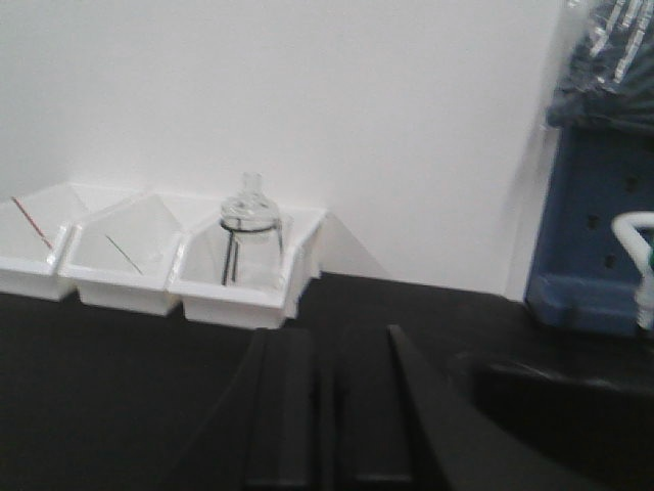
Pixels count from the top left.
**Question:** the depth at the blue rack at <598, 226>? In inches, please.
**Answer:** 27.3 in or so.

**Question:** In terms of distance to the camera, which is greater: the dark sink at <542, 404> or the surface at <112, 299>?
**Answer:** The surface at <112, 299> is further.

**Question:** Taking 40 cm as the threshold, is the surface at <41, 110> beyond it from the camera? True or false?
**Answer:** true

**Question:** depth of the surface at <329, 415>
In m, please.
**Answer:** Looks like 0.088 m.

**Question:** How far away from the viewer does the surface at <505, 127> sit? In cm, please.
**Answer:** Approximately 70.6 cm.

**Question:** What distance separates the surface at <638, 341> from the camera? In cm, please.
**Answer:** The camera is 65.2 cm from the surface at <638, 341>.

